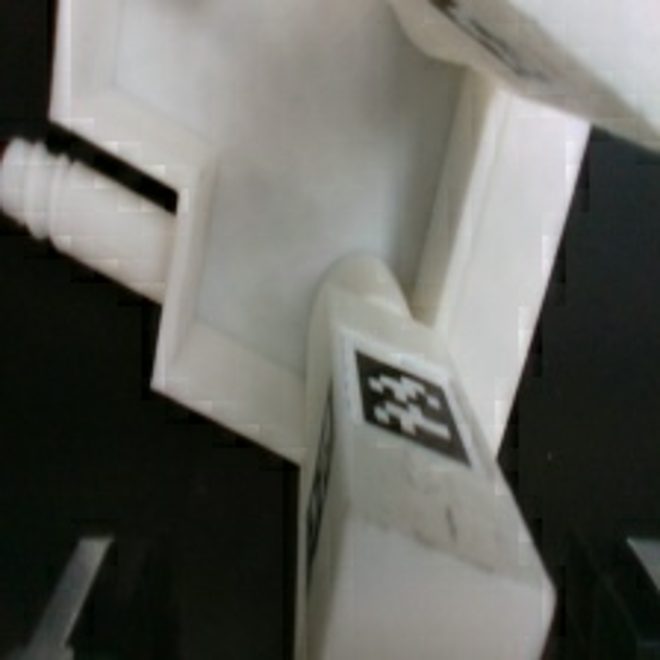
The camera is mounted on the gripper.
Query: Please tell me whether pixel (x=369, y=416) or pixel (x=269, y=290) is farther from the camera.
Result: Pixel (x=269, y=290).
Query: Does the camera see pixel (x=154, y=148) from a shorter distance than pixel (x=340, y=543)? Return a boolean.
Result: False
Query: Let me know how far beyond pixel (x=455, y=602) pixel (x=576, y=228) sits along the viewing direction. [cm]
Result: About 8.2 cm.
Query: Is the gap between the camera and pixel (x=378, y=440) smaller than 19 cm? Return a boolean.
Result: True
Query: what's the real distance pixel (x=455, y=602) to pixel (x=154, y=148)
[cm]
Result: About 9.2 cm.
